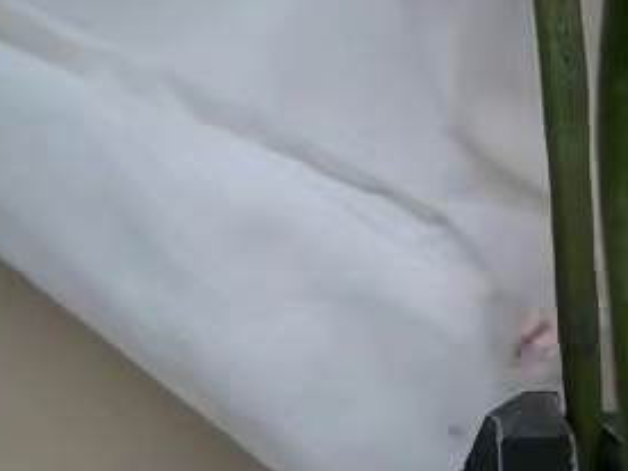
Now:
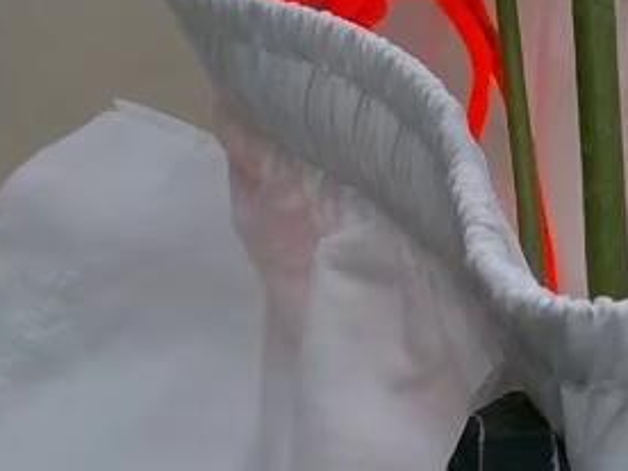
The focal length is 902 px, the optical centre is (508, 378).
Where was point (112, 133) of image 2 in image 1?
out of view
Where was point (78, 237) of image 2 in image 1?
out of view
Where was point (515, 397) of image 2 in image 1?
on the gripper
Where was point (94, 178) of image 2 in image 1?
out of view
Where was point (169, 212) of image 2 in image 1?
out of view
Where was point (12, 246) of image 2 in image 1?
out of view
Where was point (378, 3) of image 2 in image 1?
out of view
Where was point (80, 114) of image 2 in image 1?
out of view
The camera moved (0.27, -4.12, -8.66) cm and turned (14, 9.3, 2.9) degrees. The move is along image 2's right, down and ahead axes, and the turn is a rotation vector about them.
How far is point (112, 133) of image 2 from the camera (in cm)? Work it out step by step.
Same point in image 1: out of view, so can't triangulate
Depth by eye ~ 28.7 cm
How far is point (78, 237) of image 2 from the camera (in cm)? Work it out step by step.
Same point in image 1: out of view, so can't triangulate
Depth by eye ~ 27.0 cm
